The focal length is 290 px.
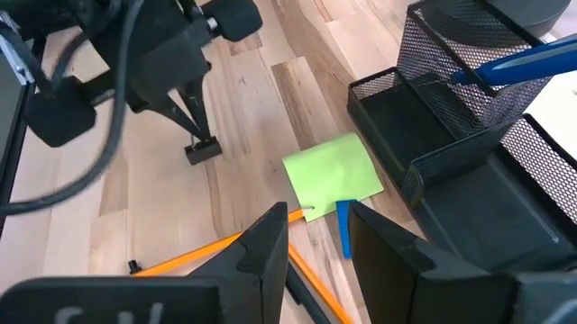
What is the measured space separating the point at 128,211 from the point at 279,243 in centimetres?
26.7

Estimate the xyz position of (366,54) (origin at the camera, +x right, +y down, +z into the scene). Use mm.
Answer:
(87, -131, 350)

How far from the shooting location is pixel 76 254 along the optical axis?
0.895ft

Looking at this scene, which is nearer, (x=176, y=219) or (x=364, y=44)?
(x=176, y=219)

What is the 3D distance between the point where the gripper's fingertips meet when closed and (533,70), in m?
0.14

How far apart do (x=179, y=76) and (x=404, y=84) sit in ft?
0.68

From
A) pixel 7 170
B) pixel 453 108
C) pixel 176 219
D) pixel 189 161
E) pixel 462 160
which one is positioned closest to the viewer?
pixel 453 108

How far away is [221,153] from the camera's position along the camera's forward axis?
307mm

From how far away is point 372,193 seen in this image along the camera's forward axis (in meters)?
0.26

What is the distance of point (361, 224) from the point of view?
0.285 ft

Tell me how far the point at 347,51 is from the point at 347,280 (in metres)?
0.26

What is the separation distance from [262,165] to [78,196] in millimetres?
197

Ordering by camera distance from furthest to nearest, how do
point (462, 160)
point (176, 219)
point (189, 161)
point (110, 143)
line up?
point (189, 161) → point (176, 219) → point (462, 160) → point (110, 143)

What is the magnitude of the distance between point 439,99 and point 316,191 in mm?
127

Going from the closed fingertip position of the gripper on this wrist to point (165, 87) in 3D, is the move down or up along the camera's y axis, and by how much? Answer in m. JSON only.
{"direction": "up", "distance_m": 0.065}

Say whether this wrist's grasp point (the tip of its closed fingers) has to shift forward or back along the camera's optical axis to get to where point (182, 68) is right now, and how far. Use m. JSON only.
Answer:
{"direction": "forward", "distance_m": 0.068}

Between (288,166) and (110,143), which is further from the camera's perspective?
(288,166)

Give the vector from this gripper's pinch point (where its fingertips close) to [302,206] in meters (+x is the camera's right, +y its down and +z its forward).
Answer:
(-0.003, 0.019, 0.149)

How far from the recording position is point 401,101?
28.9cm

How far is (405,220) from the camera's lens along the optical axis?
0.818ft

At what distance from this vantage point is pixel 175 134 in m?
0.33

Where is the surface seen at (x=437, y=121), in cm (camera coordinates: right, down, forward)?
(12.5, -3.6, 25.4)

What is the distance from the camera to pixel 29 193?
12.35 inches

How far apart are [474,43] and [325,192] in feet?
0.56

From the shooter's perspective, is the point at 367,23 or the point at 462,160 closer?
the point at 462,160

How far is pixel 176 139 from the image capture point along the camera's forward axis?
32.5cm

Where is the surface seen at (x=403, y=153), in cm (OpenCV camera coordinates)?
(10.0, -0.9, 26.8)
